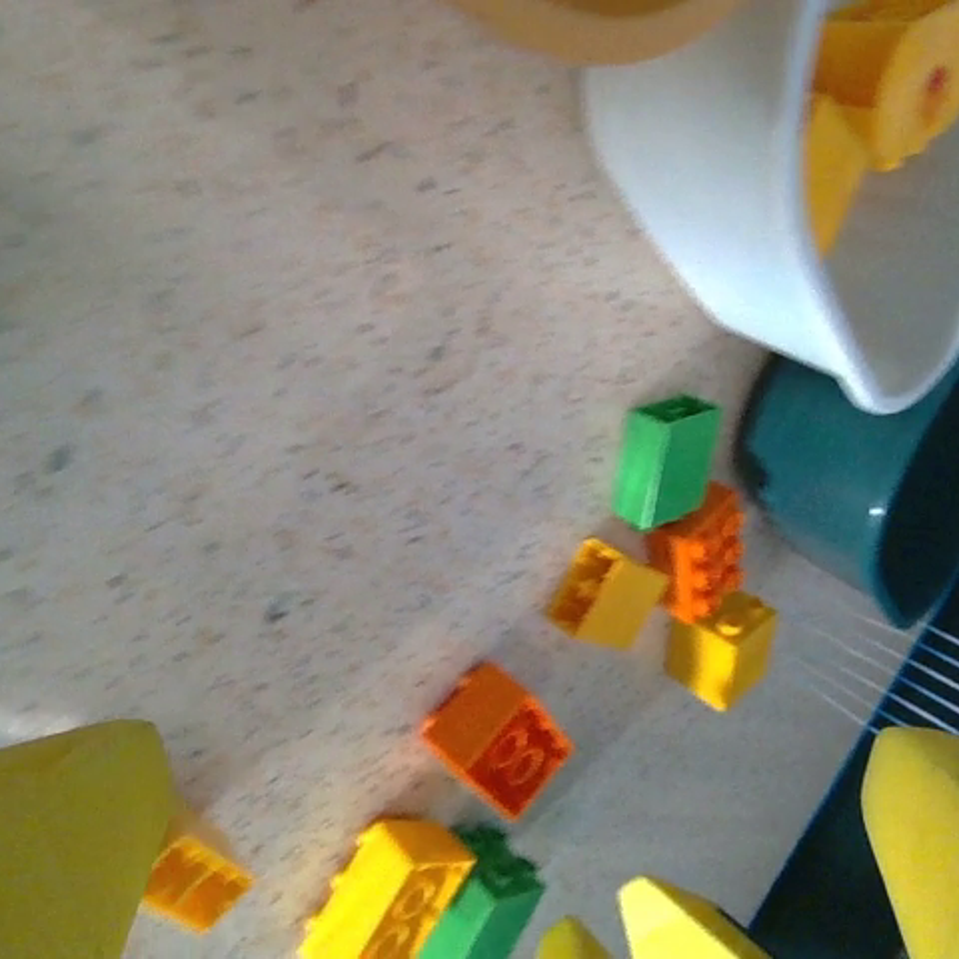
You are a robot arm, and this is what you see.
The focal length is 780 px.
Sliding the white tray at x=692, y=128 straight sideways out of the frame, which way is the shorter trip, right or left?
right
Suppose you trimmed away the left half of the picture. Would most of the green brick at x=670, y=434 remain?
yes
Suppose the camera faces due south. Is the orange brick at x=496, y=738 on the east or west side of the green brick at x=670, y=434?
east
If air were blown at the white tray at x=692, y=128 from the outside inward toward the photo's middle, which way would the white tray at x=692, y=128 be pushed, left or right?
left
